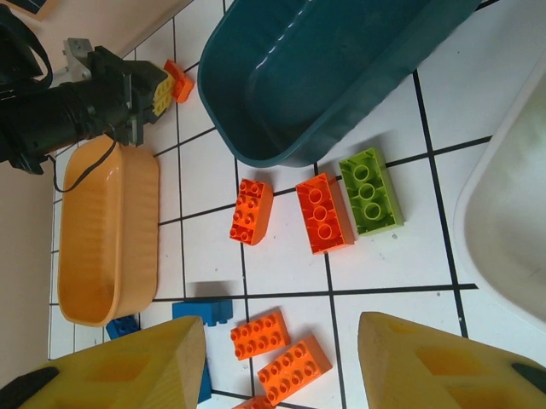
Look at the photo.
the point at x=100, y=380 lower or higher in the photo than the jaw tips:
Lower
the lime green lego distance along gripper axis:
17.5 cm
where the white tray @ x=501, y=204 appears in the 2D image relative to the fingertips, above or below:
Above
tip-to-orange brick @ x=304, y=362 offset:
2.4 cm to the right, 17.1 cm down, 12.7 cm forward
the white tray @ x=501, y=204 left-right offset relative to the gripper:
15.0 cm to the right
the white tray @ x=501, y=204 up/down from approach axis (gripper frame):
2.5 cm down
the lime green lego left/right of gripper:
Right
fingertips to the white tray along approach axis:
13.4 cm
